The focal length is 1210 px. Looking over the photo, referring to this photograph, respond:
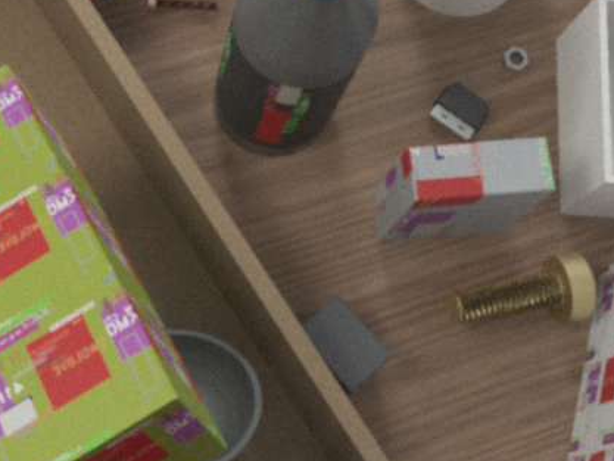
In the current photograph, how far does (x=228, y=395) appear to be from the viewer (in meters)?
0.608

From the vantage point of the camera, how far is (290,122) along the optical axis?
2.075 ft

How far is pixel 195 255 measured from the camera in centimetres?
66.0

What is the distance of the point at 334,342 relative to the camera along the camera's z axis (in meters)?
0.624

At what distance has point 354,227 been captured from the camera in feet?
2.241

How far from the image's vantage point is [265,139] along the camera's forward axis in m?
0.658

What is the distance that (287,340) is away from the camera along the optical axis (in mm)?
583

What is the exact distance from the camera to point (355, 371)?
62.2 cm

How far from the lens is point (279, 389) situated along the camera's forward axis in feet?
2.128
